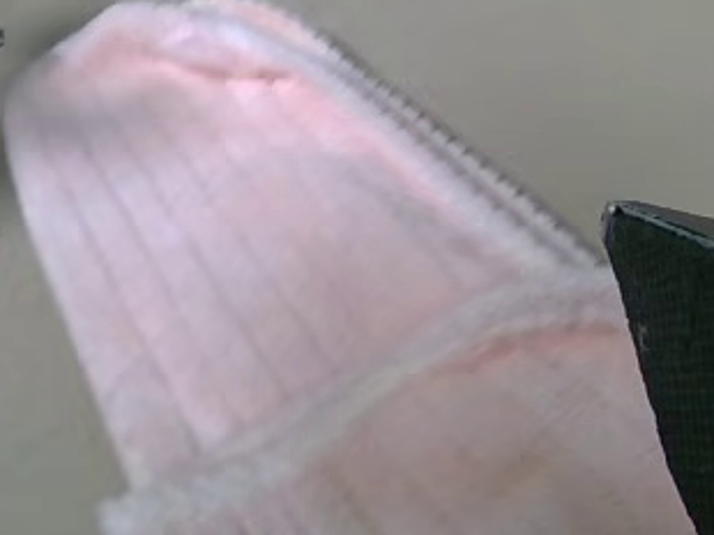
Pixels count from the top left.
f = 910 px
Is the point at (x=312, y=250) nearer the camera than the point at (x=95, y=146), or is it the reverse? the point at (x=312, y=250)
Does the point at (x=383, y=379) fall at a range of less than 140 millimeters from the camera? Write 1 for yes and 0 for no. 0
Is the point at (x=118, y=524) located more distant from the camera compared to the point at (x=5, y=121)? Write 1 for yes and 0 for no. 0
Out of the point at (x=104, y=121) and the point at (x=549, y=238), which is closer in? the point at (x=549, y=238)
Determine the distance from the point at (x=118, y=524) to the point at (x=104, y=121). approx. 161 millimeters
